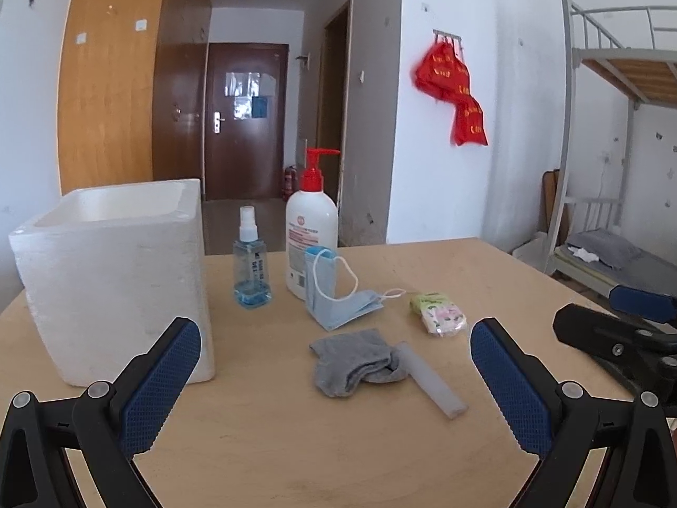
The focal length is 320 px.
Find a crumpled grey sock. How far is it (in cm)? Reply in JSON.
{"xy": [356, 361], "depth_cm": 28.4}
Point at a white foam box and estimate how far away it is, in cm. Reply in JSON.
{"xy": [117, 275], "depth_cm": 20.4}
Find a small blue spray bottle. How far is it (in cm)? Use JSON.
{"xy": [251, 265], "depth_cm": 38.7}
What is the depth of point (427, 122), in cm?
168.4
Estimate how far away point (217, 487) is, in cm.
16.0
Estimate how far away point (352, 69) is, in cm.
218.5
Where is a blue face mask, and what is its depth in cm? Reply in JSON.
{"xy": [337, 313], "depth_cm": 38.2}
